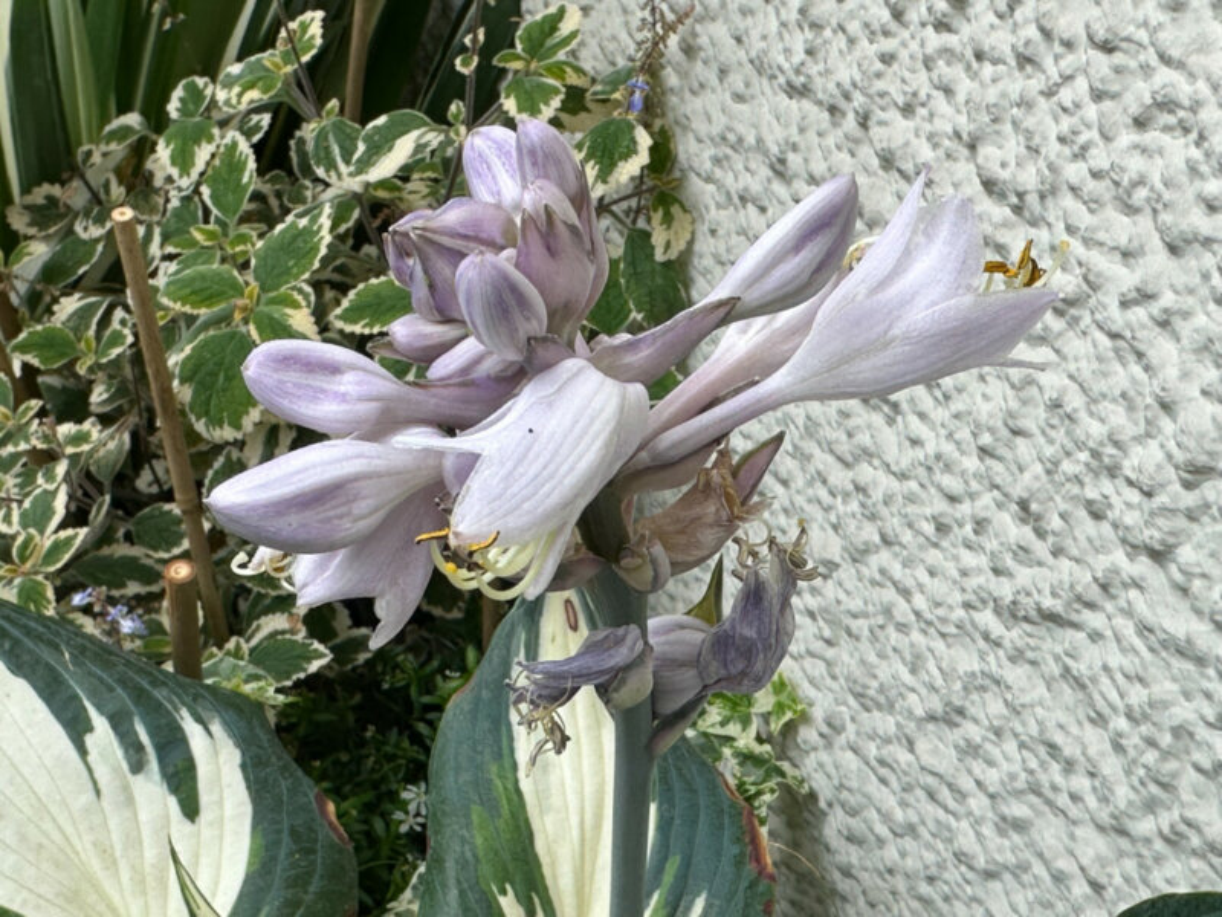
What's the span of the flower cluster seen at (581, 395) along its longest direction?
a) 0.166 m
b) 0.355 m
a) 0.166 m
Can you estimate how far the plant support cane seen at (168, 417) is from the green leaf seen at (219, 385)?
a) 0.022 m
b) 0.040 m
b) 0.040 m
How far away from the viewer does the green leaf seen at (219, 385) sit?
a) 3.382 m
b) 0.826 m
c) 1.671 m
b) 0.826 m
